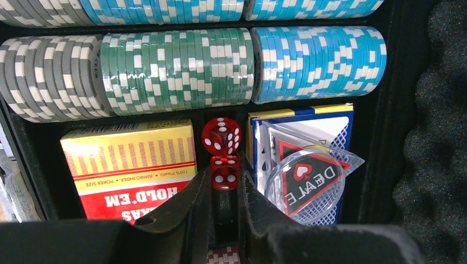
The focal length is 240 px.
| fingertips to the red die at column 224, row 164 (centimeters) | 0.9 |
